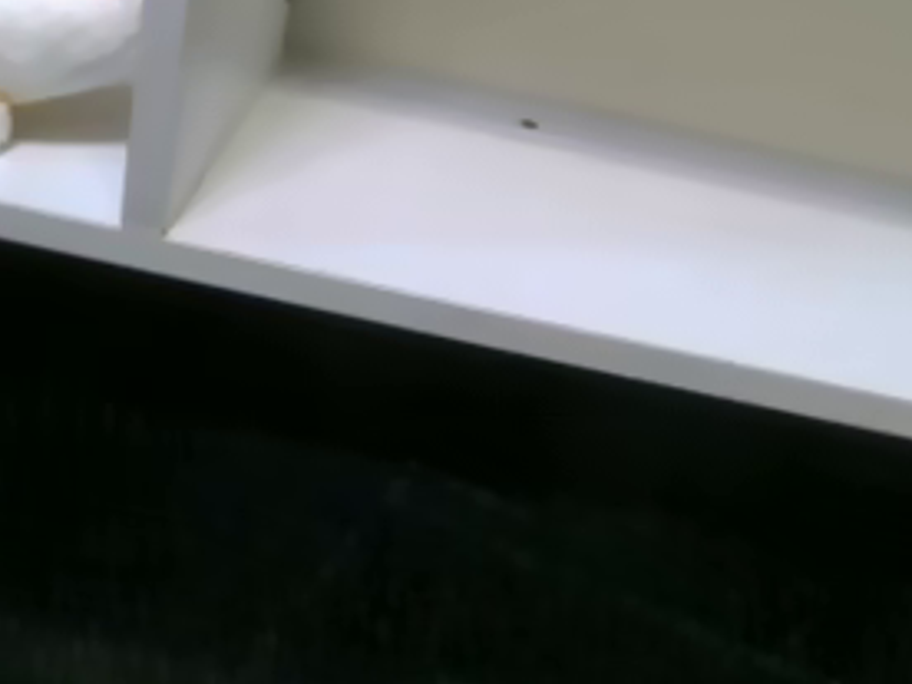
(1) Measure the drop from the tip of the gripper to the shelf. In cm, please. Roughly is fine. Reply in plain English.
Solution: To bring its tips level with the shelf, the hand must descend 9 cm.
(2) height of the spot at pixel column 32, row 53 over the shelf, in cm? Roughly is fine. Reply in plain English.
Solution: The spot at pixel column 32, row 53 is 3 cm above the shelf.
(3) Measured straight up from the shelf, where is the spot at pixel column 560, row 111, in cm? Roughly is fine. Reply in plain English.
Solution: Measured up from the shelf, the spot at pixel column 560, row 111 is at 0 cm.
